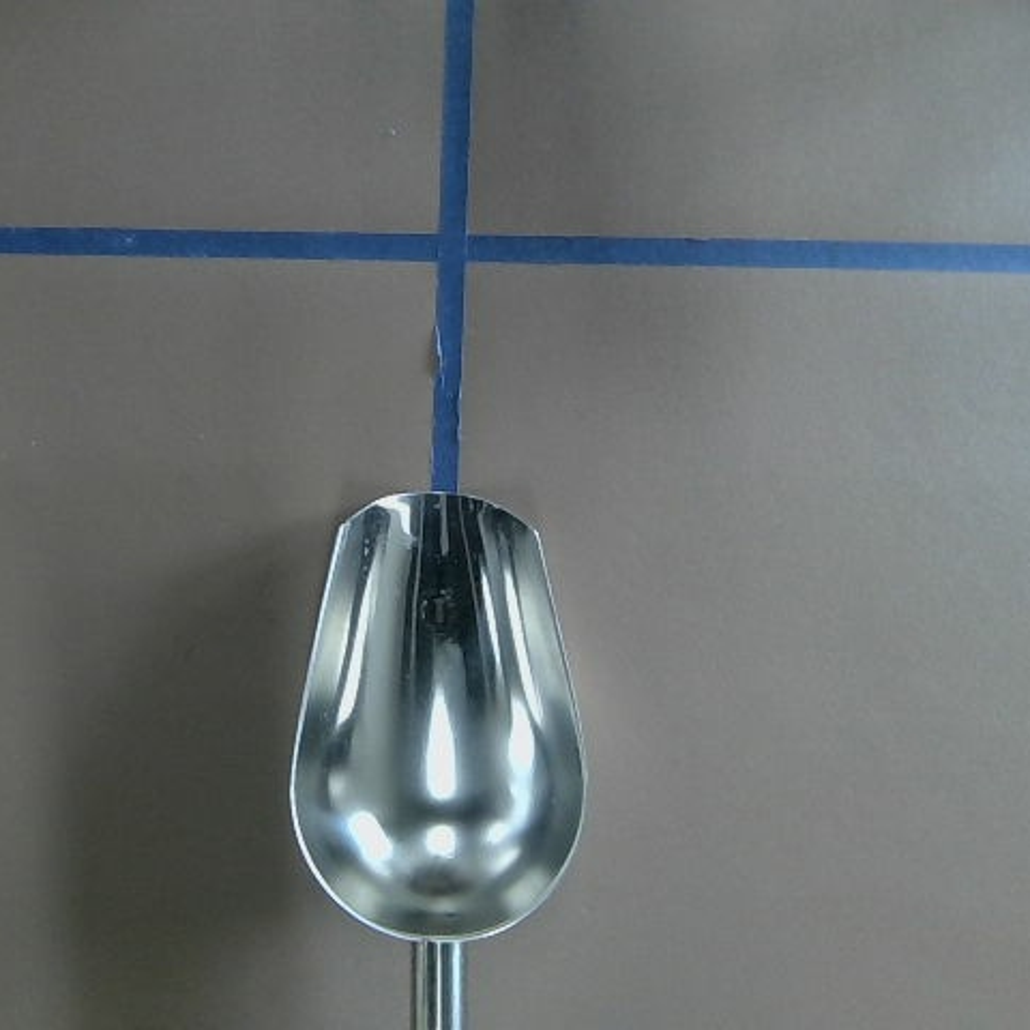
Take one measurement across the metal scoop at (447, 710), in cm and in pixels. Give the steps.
Physical span ≈ 14.6 cm
Edge pixels: (415, 941), (478, 501)
Span in pixels = √((478 - 415)² + (941 - 501)²) = 444 px
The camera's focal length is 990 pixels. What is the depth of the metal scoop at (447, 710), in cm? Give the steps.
Distance from the camera = focal length × physical span / span in pixels = 990 × 14.6 / 444 = 32.6 cm
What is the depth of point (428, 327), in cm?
36.1
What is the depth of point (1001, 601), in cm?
35.7
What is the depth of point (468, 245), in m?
0.360
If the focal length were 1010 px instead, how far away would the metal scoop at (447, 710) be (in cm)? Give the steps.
Distance from the camera = focal length × physical span / span in pixels = 1010 × 14.6 / 444 = 33.2 cm
